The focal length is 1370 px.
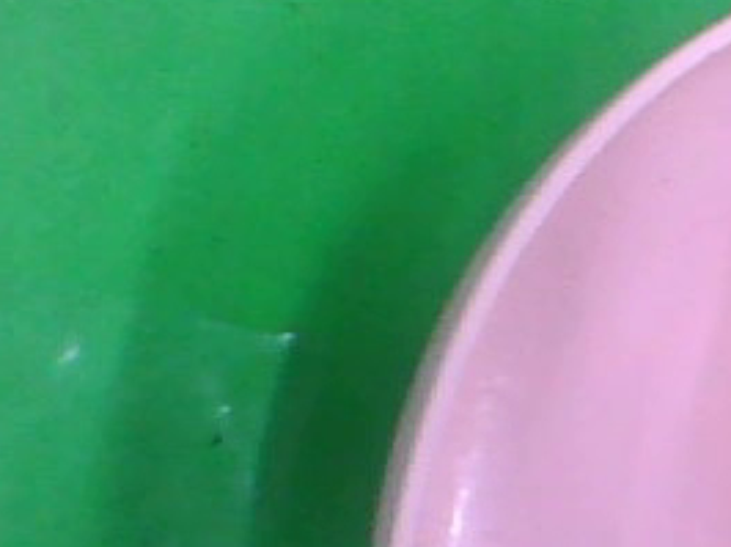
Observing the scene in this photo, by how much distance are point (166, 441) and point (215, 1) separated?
0.221 feet

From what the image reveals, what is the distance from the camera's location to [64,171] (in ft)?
0.68

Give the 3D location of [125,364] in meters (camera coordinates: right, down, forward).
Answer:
(-0.036, 0.014, 0.208)

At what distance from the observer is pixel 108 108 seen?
0.688 ft

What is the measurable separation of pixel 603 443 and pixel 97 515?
82 mm

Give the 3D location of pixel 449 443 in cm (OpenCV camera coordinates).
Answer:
(1.3, 2.7, 21.3)

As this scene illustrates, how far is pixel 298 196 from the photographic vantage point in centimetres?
21.7

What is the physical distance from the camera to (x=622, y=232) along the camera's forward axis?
0.23 meters

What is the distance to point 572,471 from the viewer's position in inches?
8.76

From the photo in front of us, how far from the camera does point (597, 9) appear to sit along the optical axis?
0.764ft

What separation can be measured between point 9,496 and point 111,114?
5.8cm

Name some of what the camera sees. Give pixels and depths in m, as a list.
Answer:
- pink plate (625,476): 0.225 m

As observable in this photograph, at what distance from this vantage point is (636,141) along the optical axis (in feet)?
0.71

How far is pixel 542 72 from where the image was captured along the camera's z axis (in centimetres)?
23.0
